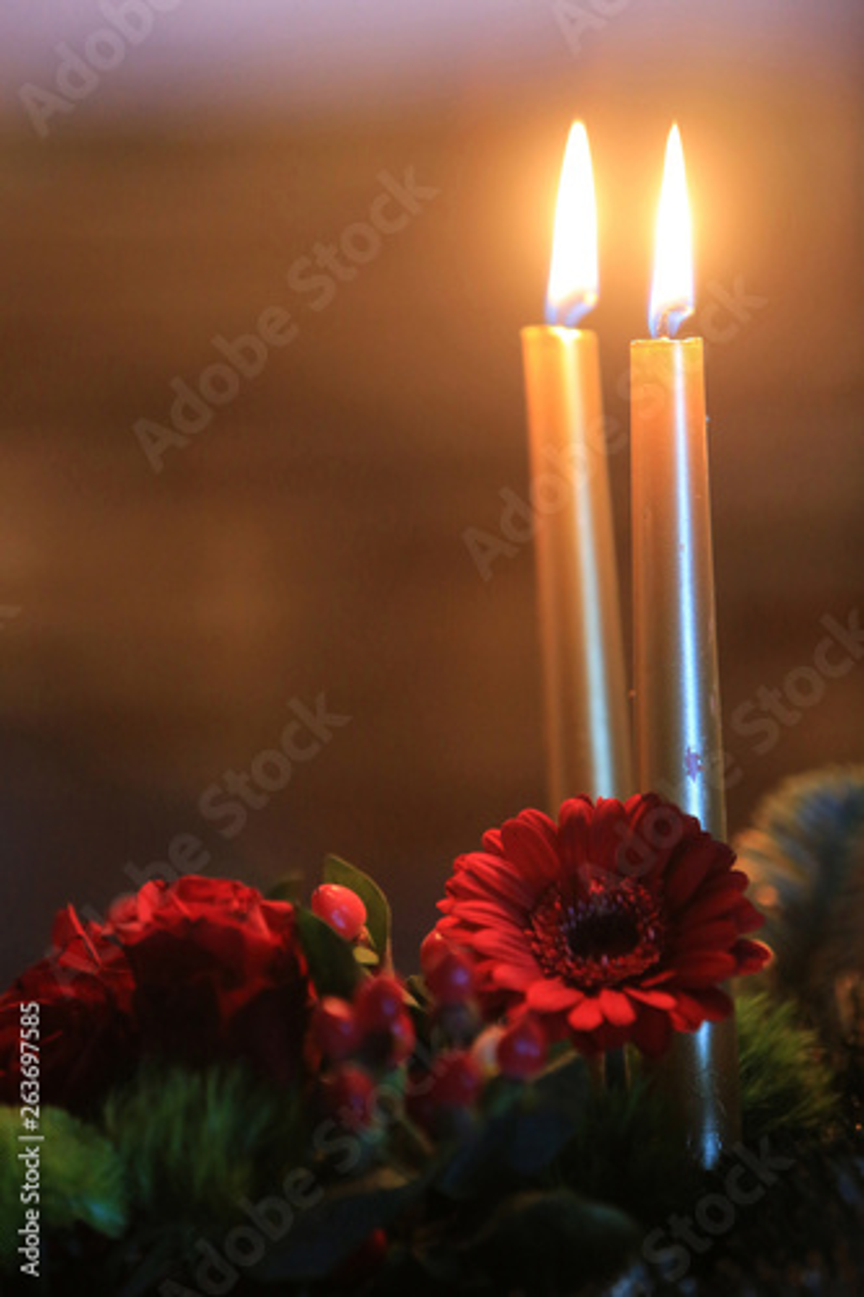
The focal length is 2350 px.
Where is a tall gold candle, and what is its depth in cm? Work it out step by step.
Pixel: (678, 626)
Edges: (670, 136), (709, 1163)
Size in the image = √((709 - 670)² + (1163 - 136)²) = 1028 px
Actual size ≈ 29.4 cm
Depth = focal length × actual size / size in the image = 2350 × 29.4 / 1028 = 67.2 cm
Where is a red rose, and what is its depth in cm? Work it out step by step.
Pixel: (214, 974)
Edges: (138, 893), (297, 1070)
Size in the image = √((297 - 138)² + (1070 - 893)²) = 238 px
Actual size ≈ 6.3 cm
Depth = focal length × actual size / size in the image = 2350 × 6.3 / 238 = 62.2 cm
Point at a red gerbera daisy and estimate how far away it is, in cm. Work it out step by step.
Pixel: (605, 922)
Edges: (442, 901), (766, 948)
Size in the image = √((766 - 442)² + (948 - 901)²) = 327 px
Actual size ≈ 9.1 cm
Depth = focal length × actual size / size in the image = 2350 × 9.1 / 327 = 65.4 cm
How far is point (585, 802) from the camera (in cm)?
67.2
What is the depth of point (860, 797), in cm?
79.0
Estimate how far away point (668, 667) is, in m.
0.67
